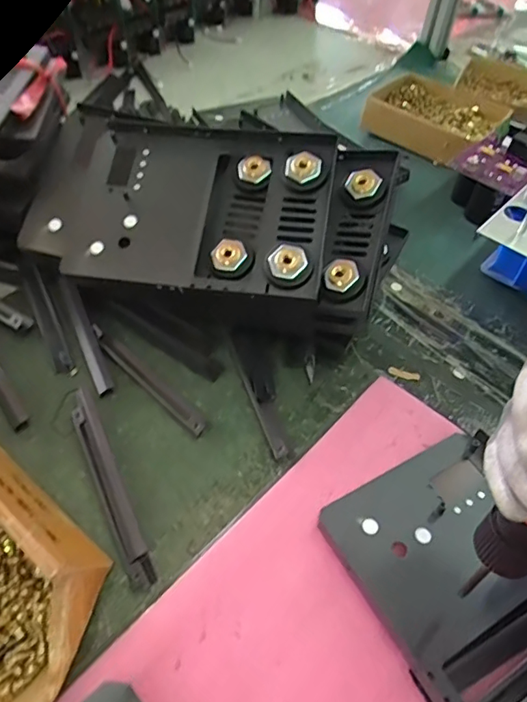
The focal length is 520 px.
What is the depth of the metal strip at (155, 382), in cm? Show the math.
Endpoints: (93, 330), (204, 429)
Physical span ≈ 12.7 cm
Span in pixels = √((204 − 93)² + (429 − 330)²) = 149 px
Distance from the camera = focal length × physical span ÷ span in pixels = 520 × 12.7 ÷ 149 = 44.3 cm
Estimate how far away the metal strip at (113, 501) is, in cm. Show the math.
Endpoints: (75, 394), (146, 589)
Physical span ≈ 15.3 cm
Span in pixels = √((146 − 75)² + (589 − 394)²) = 208 px
Distance from the camera = focal length × physical span ÷ span in pixels = 520 × 15.3 ÷ 208 = 38.2 cm
